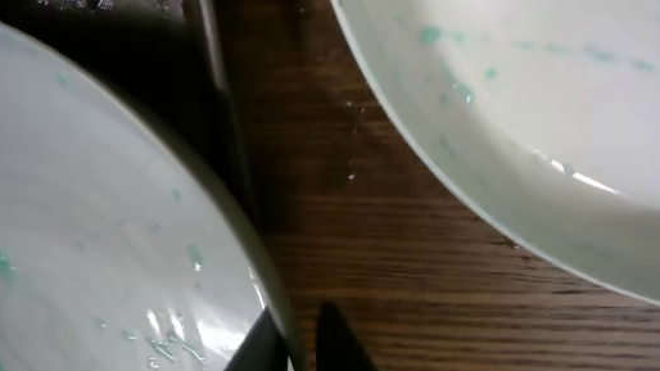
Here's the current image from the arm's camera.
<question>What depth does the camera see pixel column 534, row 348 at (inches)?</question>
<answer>Looks like 4.8 inches.</answer>
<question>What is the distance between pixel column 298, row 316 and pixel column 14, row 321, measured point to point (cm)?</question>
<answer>Roughly 9.2 centimetres.</answer>
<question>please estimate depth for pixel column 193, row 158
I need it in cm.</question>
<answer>10.4 centimetres.</answer>
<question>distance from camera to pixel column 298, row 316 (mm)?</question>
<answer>About 128 millimetres.</answer>
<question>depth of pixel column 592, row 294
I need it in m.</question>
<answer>It's about 0.112 metres away.</answer>
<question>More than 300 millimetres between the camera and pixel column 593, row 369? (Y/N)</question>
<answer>N</answer>
